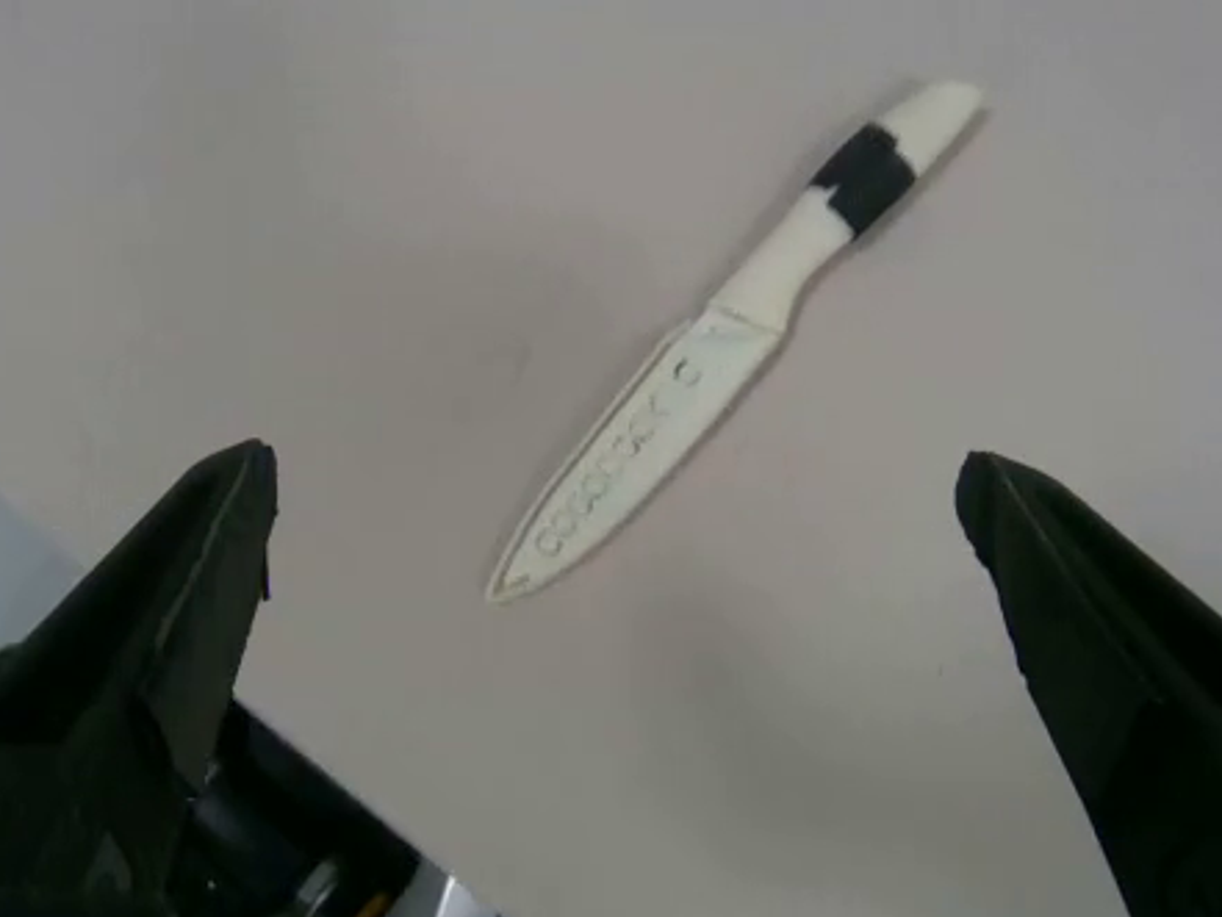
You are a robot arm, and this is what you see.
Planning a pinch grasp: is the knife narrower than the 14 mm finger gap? No
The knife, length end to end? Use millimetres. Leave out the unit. 218
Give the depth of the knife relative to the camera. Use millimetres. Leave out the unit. 280
